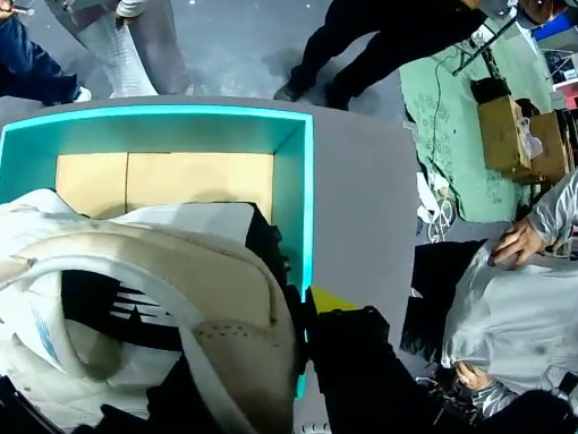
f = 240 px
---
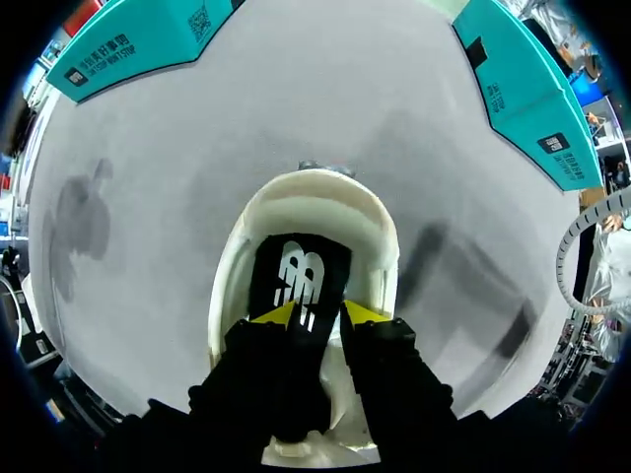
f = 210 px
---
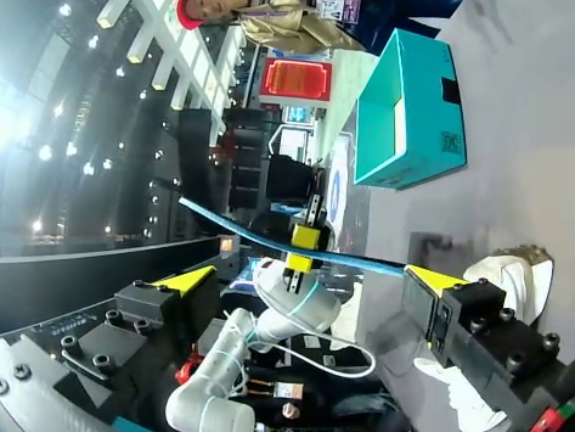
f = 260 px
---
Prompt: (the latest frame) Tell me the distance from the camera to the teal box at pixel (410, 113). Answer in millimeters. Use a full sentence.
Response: Along the camera's viewing axis, the teal box at pixel (410, 113) is 398 millimeters out.

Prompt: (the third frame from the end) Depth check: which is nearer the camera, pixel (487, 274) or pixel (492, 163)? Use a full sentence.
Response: Of pixel (487, 274) and pixel (492, 163), the one in front from the camera's view is pixel (487, 274).

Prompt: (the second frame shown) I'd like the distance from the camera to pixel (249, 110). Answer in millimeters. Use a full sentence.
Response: The distance between the lens and pixel (249, 110) is 167 millimeters.

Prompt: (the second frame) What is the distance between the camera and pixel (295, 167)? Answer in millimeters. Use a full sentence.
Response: From where the picture was taken, pixel (295, 167) is about 169 millimeters away.

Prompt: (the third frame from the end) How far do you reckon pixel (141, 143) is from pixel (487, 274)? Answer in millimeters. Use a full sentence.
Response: Pixel (487, 274) lies at a distance from pixel (141, 143) of about 643 millimeters.

